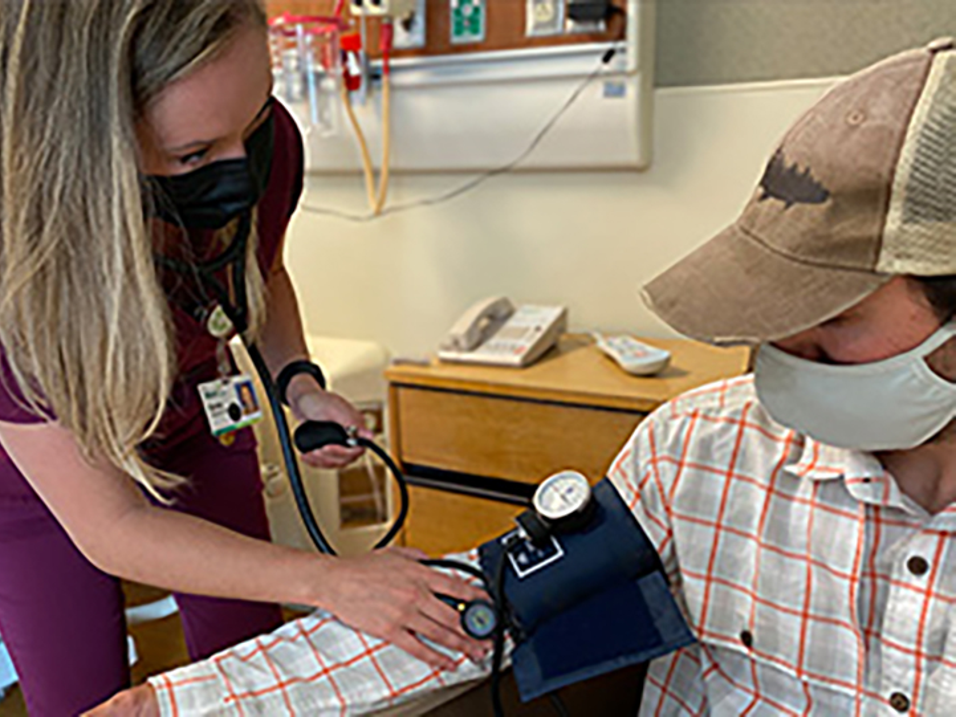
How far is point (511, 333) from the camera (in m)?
1.998
